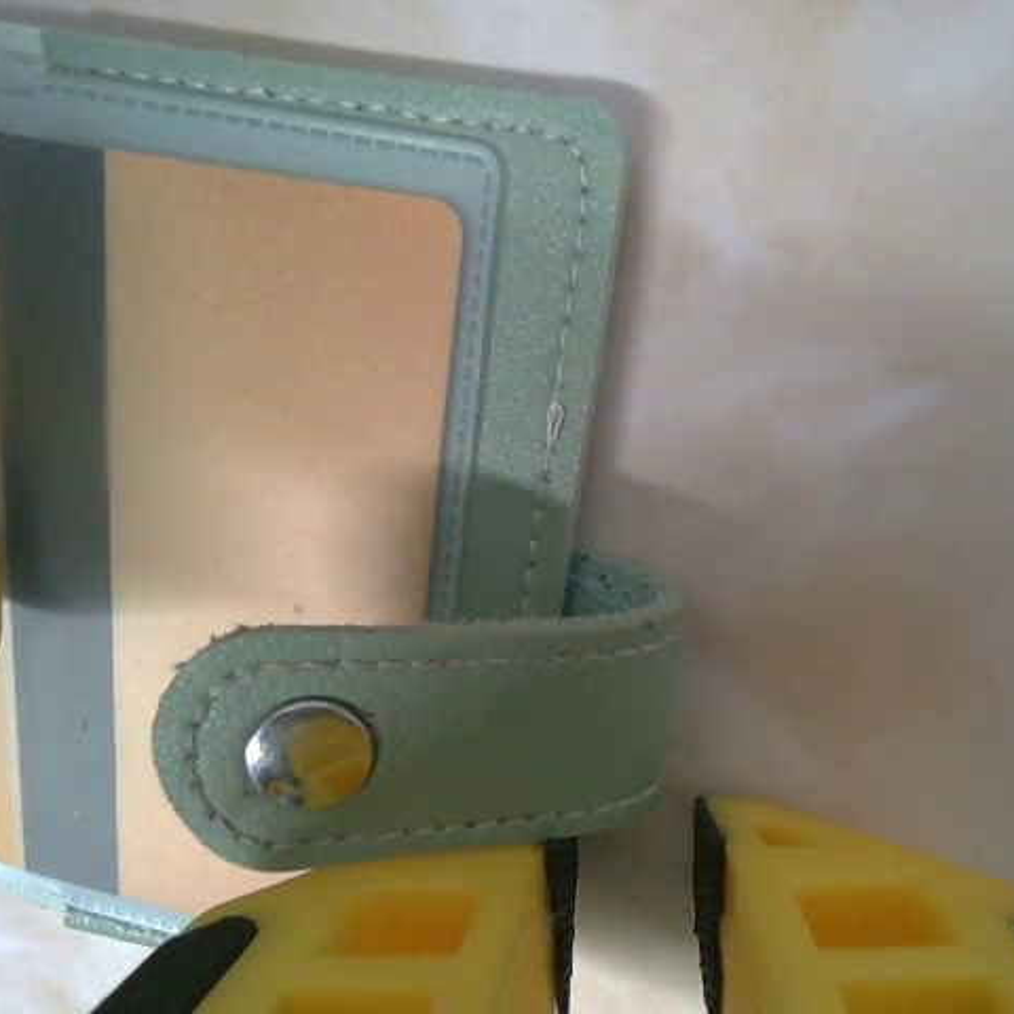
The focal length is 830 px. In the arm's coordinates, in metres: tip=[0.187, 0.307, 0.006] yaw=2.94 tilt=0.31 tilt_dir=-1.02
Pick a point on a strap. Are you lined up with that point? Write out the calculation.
Strap: pixel (442, 729)
Where the gripper would land: (637, 829)
Offset right in the picture ≈ -0.012 m
Offset up in the picture ≈ 0.022 m
Picture right, in the arm's axes = (cos(yaw), sin(yaw)) = (cos(2.94), sin(2.94)) = (-0.980, 0.200)
Picture up, in the arm's axes = (-sin(yaw), cos(yaw)) = (-0.200, -0.980)
Move = offset right × picture right + offset up × picture up = -0.012 × (-0.980, 0.200) + 0.022 × (-0.200, -0.980) = (0.007, -0.024) m
Target = tip + move = (0.187, 0.307) + (0.007, -0.024) = (0.194, 0.283) m
Length of the move = √(0.007² + (-0.024)²) = 0.025 m
Lined up (within 0.02 m)? 0.025 ≥ 0.02, so no
